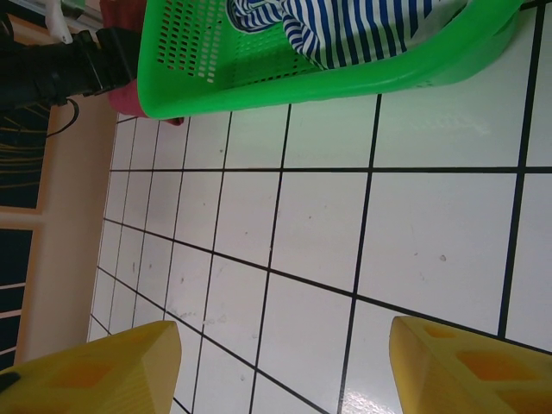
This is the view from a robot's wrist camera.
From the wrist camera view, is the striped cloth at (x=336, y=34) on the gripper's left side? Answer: nope
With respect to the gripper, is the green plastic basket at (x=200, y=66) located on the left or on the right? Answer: left
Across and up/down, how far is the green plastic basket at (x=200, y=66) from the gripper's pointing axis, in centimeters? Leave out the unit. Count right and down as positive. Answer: -9.2, -4.6
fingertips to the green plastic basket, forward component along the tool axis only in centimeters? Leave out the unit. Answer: 36.4
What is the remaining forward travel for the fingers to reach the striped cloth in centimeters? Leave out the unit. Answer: 22.5
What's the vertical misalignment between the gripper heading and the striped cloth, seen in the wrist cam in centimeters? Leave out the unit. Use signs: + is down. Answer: -7.8
